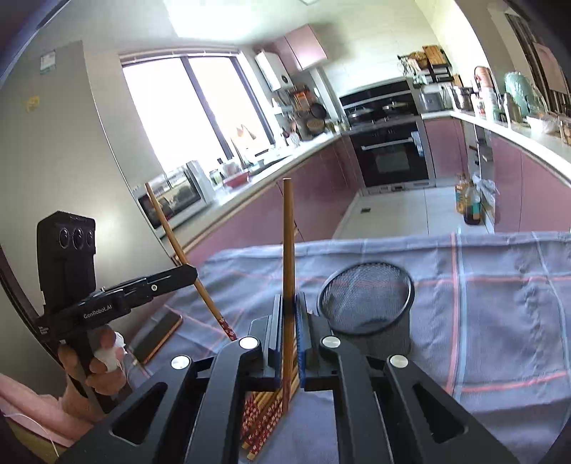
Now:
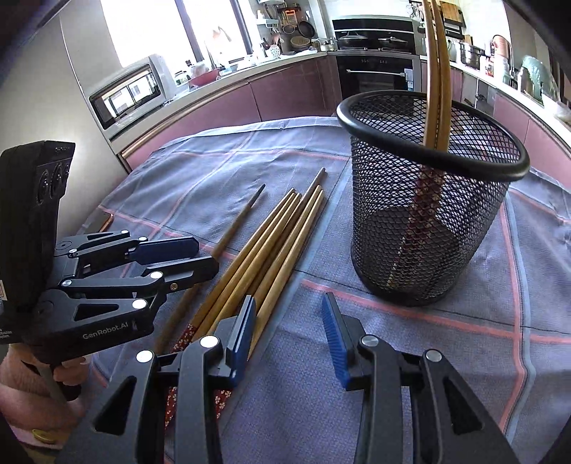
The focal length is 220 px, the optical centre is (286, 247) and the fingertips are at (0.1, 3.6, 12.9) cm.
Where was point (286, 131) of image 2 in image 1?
[308, 258]
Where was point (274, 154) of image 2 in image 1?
[300, 281]
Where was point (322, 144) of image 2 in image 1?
[332, 269]
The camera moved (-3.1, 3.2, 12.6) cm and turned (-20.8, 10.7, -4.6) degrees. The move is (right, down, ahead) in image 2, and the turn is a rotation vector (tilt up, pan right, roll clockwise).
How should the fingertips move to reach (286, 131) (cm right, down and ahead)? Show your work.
In image 1: (308, 258)
Lens distortion: too large to triangulate
Estimated depth ≈ 28.3 cm
Right of the camera ≈ -0.1 cm
Down from the camera ≈ -16.6 cm
Offset = (right, down, depth) - fingertips = (-0.1, -16.6, 28.3) - (0.1, 3.6, 12.9) = (-0.2, -20.2, 15.4) cm
Between the fingers? no
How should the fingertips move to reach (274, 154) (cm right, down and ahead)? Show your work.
In image 1: (300, 281)
Lens distortion: too large to triangulate
Estimated depth ≈ 24.9 cm
Right of the camera ≈ -1.4 cm
Down from the camera ≈ -11.2 cm
Offset = (right, down, depth) - fingertips = (-1.4, -11.2, 24.9) - (0.1, 3.6, 12.9) = (-1.5, -14.8, 12.0) cm
Between the fingers? no
